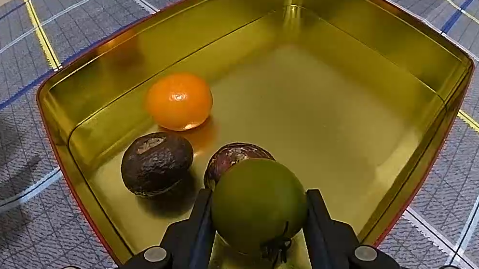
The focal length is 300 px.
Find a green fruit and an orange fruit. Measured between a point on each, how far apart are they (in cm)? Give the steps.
Green fruit: pixel (258, 199), depth ≈ 9.4 cm
Orange fruit: pixel (177, 100), depth ≈ 16.0 cm
Difference in the image plane ≈ 5.8 cm
Depth difference = 16.0 - 9.4 = 6.6 cm
Straight-line distance = √(difference in the image plane² + depth difference²) = √(5.8² + 6.6²) = 8.8 cm
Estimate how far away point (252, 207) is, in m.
0.093
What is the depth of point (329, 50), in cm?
23.6
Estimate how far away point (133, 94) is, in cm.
19.6
